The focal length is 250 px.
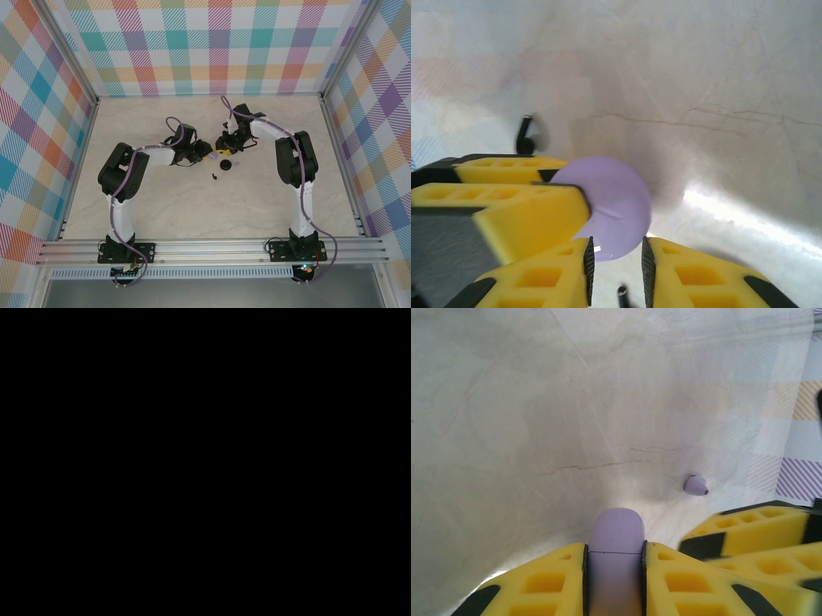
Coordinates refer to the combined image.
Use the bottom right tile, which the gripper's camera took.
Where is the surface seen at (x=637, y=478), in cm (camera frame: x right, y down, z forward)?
(1.4, 0.9, 14.3)

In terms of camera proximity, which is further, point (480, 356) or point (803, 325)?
point (803, 325)

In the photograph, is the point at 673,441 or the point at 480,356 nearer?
the point at 480,356

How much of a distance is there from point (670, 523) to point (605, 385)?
0.382 feet

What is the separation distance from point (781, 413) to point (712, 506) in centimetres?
28.9

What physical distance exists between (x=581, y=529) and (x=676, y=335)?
0.396ft

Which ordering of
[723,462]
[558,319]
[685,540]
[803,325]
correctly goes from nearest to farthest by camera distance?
[558,319]
[685,540]
[723,462]
[803,325]

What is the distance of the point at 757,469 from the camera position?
36.6 cm

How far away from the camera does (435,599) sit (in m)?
0.076

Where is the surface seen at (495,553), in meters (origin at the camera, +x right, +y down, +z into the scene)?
(-0.041, 0.032, 0.088)

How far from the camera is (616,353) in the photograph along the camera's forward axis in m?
0.113

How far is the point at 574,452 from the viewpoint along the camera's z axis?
106 millimetres

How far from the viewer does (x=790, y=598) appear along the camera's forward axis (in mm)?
73

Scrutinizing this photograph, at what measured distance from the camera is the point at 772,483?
0.484 meters

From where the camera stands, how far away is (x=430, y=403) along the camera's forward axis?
0.066 m

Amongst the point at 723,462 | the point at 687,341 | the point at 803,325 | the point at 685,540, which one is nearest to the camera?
the point at 685,540

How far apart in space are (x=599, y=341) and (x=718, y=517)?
106 mm

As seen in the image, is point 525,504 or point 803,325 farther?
point 803,325

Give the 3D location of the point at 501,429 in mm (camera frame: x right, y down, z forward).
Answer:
(-36, -11, 81)

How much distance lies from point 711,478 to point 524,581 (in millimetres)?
200

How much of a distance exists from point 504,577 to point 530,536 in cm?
3.0

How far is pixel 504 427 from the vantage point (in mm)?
82

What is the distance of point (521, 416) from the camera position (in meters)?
0.085
